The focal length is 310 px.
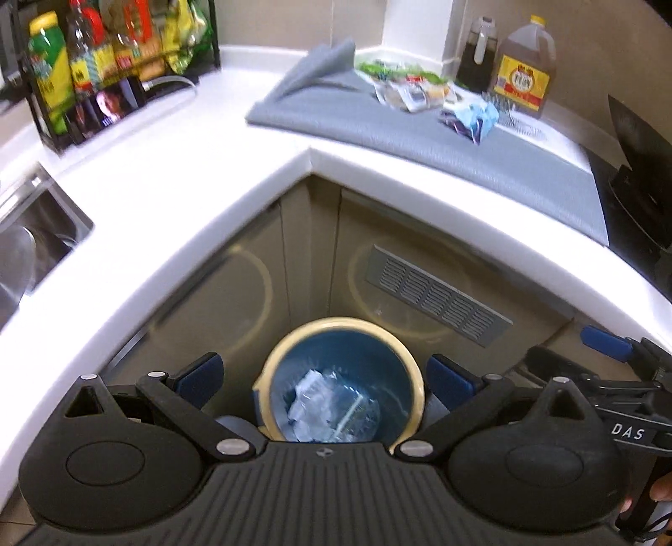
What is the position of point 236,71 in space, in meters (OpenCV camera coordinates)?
(-0.204, -0.466, 0.566)

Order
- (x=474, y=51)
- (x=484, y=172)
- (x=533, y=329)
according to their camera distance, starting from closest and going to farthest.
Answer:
(x=484, y=172), (x=533, y=329), (x=474, y=51)

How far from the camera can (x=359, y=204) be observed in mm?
407

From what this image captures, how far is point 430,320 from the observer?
19.31 inches

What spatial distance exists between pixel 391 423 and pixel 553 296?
458mm

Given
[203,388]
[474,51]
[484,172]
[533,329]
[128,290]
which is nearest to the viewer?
[203,388]

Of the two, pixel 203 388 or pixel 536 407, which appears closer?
pixel 536 407

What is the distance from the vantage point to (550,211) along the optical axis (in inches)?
12.04

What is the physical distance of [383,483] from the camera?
49mm

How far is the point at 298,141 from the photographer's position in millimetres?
364

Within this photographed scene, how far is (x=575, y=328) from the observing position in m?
0.310

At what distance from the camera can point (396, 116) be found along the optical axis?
1.359 ft

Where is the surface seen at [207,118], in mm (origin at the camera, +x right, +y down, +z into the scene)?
(-185, -248, 412)

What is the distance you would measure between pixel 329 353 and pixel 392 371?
0.147 meters

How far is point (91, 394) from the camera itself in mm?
76

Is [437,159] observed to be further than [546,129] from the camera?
No

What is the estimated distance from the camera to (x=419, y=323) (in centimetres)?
51.4

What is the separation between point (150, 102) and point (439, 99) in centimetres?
54.7

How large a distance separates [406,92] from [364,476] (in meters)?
0.510

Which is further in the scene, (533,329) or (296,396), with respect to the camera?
(296,396)

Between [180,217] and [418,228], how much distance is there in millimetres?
277

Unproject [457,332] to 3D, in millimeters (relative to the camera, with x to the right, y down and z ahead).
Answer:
(209, 84, 466)

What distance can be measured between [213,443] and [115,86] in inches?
24.94
